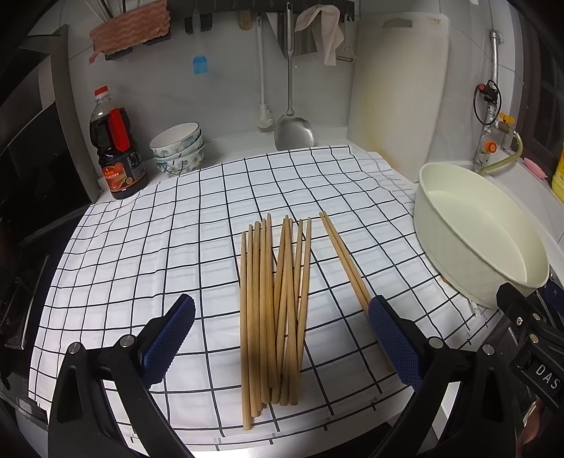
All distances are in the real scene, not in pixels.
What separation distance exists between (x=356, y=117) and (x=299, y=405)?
2.082ft

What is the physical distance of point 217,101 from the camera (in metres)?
0.429

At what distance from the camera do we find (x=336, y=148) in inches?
17.87

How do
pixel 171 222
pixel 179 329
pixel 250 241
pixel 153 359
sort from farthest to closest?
1. pixel 171 222
2. pixel 250 241
3. pixel 179 329
4. pixel 153 359

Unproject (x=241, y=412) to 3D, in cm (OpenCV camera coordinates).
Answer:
(-3.5, 15.3, 13.8)

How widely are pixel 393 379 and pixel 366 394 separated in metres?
0.031

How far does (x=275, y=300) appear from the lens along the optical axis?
22.2 cm

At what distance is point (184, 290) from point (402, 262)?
27.9 centimetres

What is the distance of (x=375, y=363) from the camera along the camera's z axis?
0.167 metres

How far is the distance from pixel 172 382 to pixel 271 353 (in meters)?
0.104

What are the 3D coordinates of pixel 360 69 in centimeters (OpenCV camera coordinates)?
(20.8, -44.2, 42.0)

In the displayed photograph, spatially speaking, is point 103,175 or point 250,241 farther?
point 103,175

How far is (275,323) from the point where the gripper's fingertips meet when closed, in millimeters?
89

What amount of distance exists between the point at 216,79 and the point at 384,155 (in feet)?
1.456

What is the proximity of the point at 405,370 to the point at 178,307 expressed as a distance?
0.346ft

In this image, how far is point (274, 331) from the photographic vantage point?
0.195 meters

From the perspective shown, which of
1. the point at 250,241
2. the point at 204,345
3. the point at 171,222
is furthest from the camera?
the point at 171,222

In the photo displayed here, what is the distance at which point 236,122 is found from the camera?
481 mm

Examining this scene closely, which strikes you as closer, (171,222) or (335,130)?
(171,222)

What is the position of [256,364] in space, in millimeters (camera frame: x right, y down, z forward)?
(-23, 116, 170)

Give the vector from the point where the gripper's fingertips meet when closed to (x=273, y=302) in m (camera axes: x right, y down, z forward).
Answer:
(-0.009, 0.034, 0.087)

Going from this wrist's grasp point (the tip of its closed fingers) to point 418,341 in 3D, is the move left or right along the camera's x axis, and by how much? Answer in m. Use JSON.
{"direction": "right", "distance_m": 0.054}

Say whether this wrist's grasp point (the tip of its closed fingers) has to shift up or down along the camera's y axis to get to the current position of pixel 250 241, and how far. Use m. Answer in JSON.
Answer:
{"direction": "up", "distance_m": 0.027}

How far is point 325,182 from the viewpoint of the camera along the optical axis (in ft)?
1.291

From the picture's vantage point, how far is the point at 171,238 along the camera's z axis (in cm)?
29.6

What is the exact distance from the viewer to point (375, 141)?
478 millimetres

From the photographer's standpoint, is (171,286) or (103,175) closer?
(171,286)
